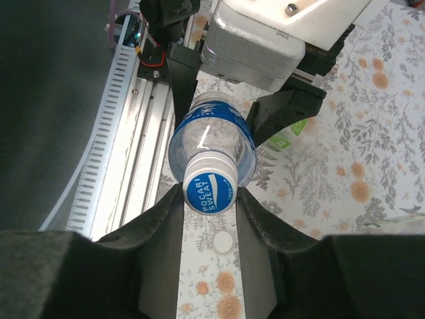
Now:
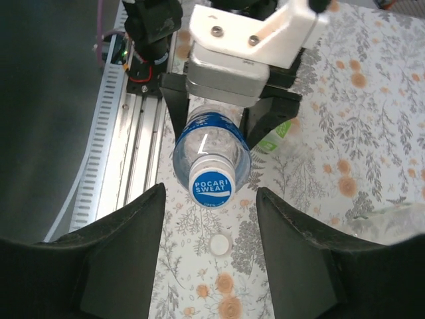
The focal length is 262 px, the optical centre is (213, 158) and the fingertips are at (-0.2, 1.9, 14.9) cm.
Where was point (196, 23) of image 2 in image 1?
out of view
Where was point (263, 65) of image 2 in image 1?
[299, 41]
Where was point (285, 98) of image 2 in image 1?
[307, 92]
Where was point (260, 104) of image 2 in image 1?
[276, 97]
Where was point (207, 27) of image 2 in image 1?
out of view
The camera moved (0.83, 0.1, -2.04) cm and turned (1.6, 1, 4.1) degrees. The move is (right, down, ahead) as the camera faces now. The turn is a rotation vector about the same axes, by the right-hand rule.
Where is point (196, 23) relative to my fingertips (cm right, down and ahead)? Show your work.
Same point in image 1: out of view, so can't triangulate
Depth ≈ 13.4 cm
Right of the camera = (x − centre x) × depth / focal length = (196 − 213) × 13.4 / 262 = -0.9 cm
Down from the camera = (y − centre y) × depth / focal length = (23 − 158) × 13.4 / 262 = -6.9 cm
From the fingertips = (right, down, depth) − fingertips = (-0.9, -6.9, 13.4) − (-0.2, 1.9, 14.9) = (-0.7, -8.8, -1.5) cm
Between the fingers? no
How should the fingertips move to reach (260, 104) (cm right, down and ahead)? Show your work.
Same point in image 1: (276, 97)
Lens distortion: small
Without the rotation = (276, 97) rotated by (-1.6, -1, -4.1) degrees = (267, 101)
Parallax in x = 267 − 260 = 7 px, too small to triangulate
Depth ≈ 22.8 cm
Right of the camera = (x − centre x) × depth / focal length = (260 − 213) × 22.8 / 262 = 4.1 cm
Down from the camera = (y − centre y) × depth / focal length = (104 − 158) × 22.8 / 262 = -4.7 cm
From the fingertips = (right, down, depth) − fingertips = (4.1, -4.7, 22.8) − (-0.2, 1.9, 14.9) = (4.3, -6.6, 7.9) cm
Between the fingers? no
